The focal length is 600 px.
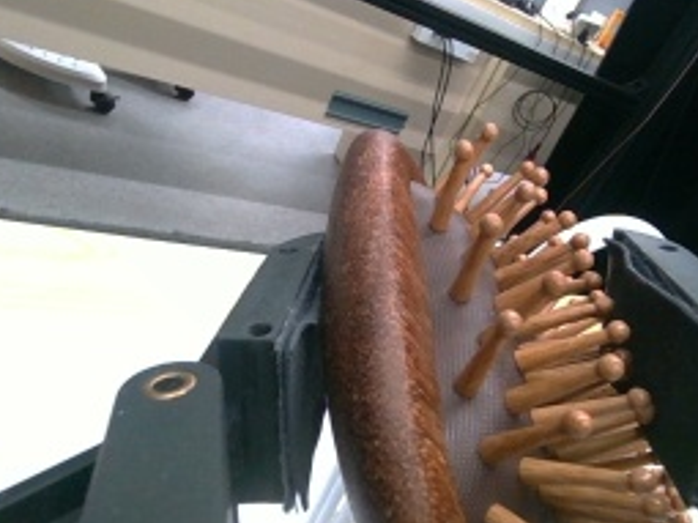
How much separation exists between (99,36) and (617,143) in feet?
3.545

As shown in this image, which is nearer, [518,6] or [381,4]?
[381,4]

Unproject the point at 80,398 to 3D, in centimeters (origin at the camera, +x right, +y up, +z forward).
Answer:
(-10.2, -5.2, 24.0)

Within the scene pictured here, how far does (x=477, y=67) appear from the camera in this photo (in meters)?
1.416

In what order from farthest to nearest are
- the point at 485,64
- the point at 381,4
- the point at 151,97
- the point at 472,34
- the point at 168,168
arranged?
1. the point at 151,97
2. the point at 168,168
3. the point at 485,64
4. the point at 472,34
5. the point at 381,4

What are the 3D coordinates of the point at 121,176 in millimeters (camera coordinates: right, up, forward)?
(-543, 206, 1486)

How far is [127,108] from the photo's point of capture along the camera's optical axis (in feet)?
5.784

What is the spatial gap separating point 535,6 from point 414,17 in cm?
70.0

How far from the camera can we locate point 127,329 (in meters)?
0.282

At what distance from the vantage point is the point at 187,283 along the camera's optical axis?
13.37 inches

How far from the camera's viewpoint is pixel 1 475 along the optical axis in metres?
0.206

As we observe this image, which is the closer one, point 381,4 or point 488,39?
point 381,4

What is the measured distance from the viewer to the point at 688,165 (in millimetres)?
1313

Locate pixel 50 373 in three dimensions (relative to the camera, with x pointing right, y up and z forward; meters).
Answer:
(-0.115, -0.043, 0.244)

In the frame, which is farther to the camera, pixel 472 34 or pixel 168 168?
pixel 168 168

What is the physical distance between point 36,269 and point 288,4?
1050mm

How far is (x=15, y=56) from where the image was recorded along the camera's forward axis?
156.9 cm

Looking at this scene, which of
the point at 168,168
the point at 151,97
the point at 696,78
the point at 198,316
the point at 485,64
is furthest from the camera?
the point at 151,97

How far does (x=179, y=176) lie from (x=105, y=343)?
4.547 ft

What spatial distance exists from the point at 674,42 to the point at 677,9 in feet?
0.213

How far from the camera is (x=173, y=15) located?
3.858 feet

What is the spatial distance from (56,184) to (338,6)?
0.727 m

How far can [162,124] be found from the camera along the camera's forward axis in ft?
5.818
